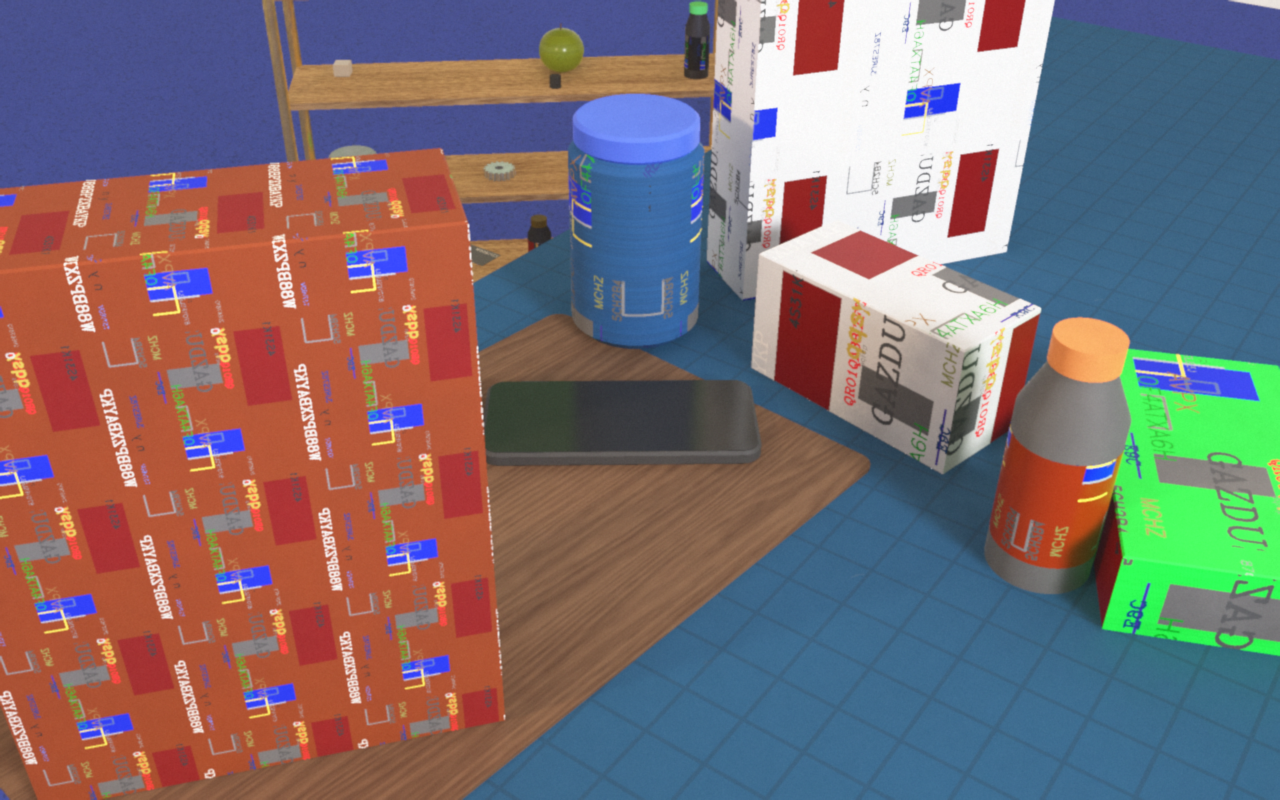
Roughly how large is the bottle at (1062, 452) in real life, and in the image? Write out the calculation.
Real span ≈ 12.6 cm
Edge pixels: (1028, 590), (1096, 320)
Apparent span = √((1096 − 1028)² + (590 − 320)²) = 278 px
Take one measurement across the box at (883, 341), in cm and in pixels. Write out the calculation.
Real span ≈ 9.5 cm
Edge pixels: (849, 421), (921, 256)
Apparent span = √((921 − 849)² + (421 − 256)²) = 180 px
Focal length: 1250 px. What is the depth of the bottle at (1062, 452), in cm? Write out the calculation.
Distance from the camera = focal length × real span ÷ apparent span = 1250 × 12.6 ÷ 278 = 56.7 cm
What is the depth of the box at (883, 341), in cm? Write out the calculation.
Distance from the camera = focal length × real span ÷ apparent span = 1250 × 9.5 ÷ 180 = 66.0 cm
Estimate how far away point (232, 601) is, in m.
0.424
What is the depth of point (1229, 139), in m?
1.006
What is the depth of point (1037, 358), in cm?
72.4
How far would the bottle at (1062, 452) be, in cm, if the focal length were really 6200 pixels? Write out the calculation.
Distance from the camera = focal length × real span ÷ apparent span = 6200 × 12.6 ÷ 278 = 281.0 cm
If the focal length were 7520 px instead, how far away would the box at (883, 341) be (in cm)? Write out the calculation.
Distance from the camera = focal length × real span ÷ apparent span = 7520 × 9.5 ÷ 180 = 396.9 cm
